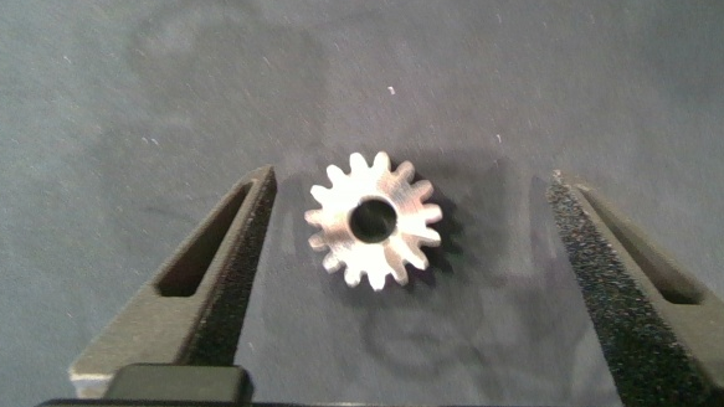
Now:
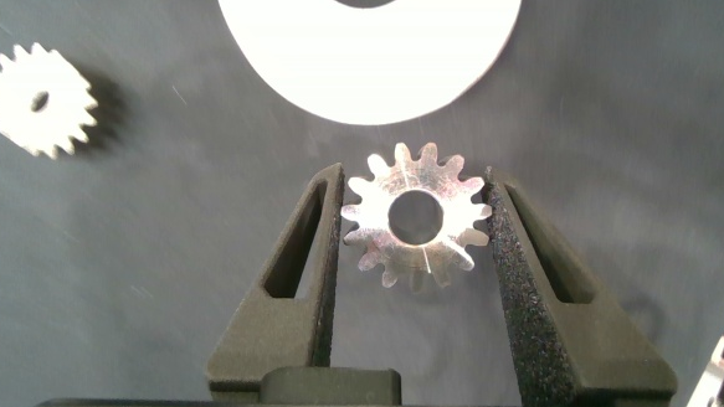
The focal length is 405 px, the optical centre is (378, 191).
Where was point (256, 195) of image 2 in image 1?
[304, 41]
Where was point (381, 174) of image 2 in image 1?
moved
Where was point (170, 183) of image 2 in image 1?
[196, 9]
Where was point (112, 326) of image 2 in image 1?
[93, 185]
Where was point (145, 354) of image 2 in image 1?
[132, 225]
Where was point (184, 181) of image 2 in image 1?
[214, 10]
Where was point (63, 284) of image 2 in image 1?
[37, 122]
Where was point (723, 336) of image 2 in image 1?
out of view
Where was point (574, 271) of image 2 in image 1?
on the gripper
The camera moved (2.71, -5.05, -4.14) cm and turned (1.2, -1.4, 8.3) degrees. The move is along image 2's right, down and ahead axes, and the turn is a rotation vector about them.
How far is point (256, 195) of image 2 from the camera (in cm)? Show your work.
Same point in image 1: (304, 41)
Lens distortion: small
Corrected for the turn = (304, 41) rotated by (-1.2, 1.4, -8.3) degrees = (295, 63)
Parallax in y = 63 - 195 = -132 px
Pixels from centre = 63 - 191 = -128 px
Depth = (focal length * move down - pixels from centre * move ahead) / parallax = (405 * (-5.05) - (-128) * (-4.14)) / (-132) = (-2045.25 - 529.92) / (-132) = -2575.17 / (-132) = 19.5 cm
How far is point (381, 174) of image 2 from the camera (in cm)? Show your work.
Same point in image 1: it moved, so can't triangulate
Depth ~ 10.8 cm
